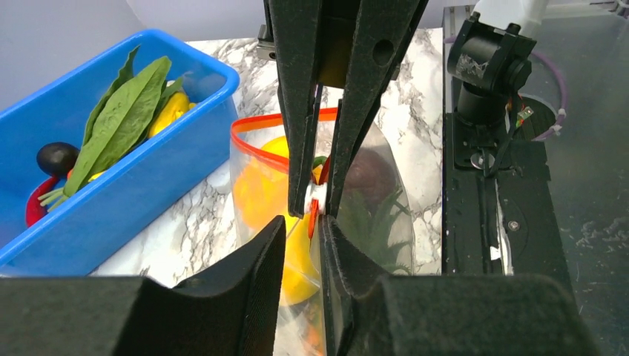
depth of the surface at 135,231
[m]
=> Depth: 0.460 metres.
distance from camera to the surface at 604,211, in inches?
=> It's about 14.4 inches away.
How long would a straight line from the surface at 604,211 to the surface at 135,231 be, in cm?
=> Roughly 60.1 centimetres in a straight line.
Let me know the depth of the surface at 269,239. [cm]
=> Approximately 11.1 centimetres.
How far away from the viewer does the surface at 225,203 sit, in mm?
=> About 475 millimetres from the camera.
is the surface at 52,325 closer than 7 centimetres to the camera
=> Yes
